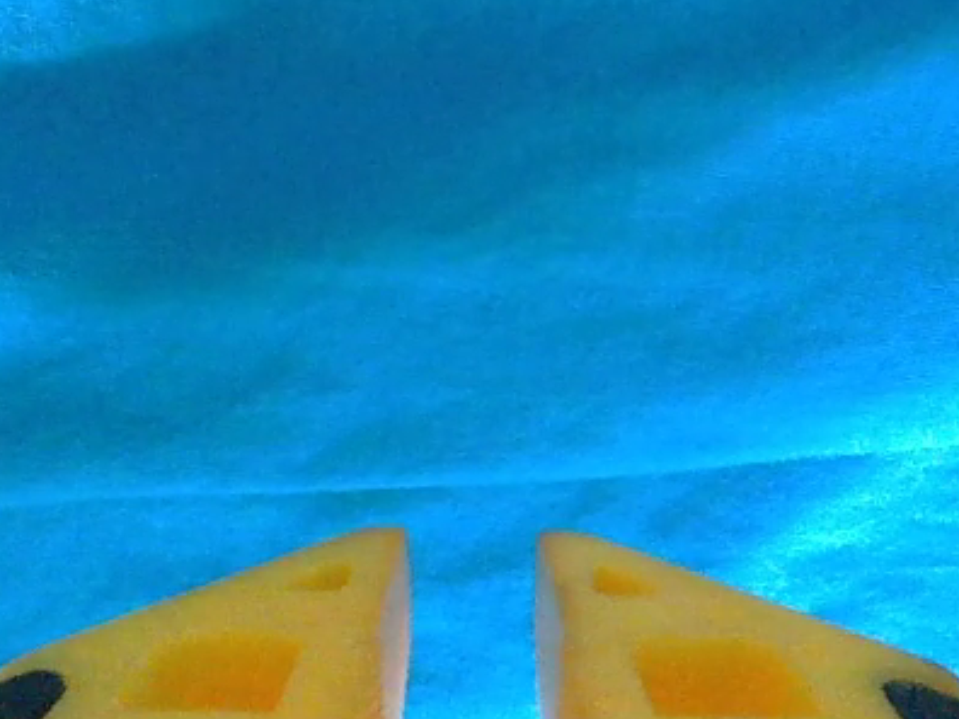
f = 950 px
Input: What's the range from the camera to the blue cloth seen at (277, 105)?
Options: 0.123 m | 0.074 m | 0.205 m | 0.342 m
Output: 0.123 m
Input: Lateral offset, tool tip to the blue cloth?
Options: 0.026 m left | 0.026 m right
Output: 0.026 m left
